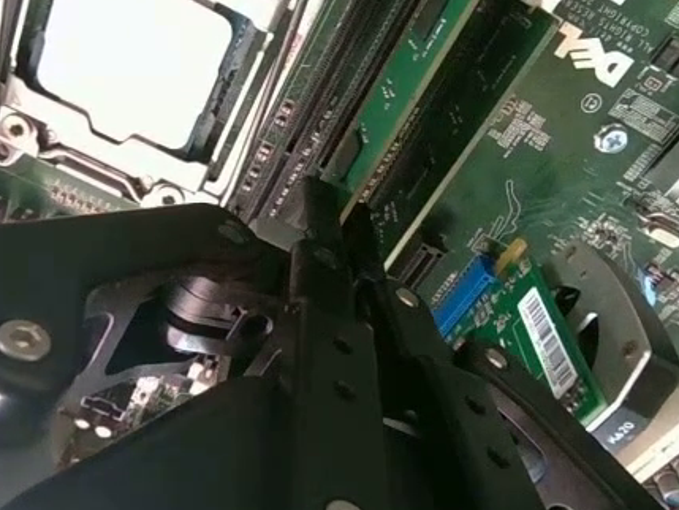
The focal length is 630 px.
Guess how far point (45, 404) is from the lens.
roughly 6.9 cm

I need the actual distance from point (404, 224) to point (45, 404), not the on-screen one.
roughly 10.3 cm

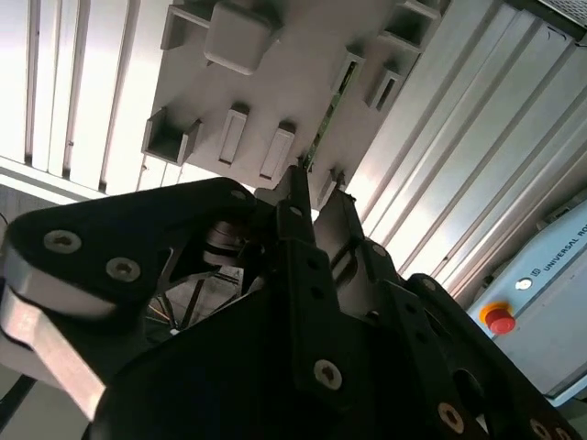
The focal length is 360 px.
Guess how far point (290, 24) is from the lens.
roughly 30.4 cm

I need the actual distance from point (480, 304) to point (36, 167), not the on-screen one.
roughly 52.0 cm

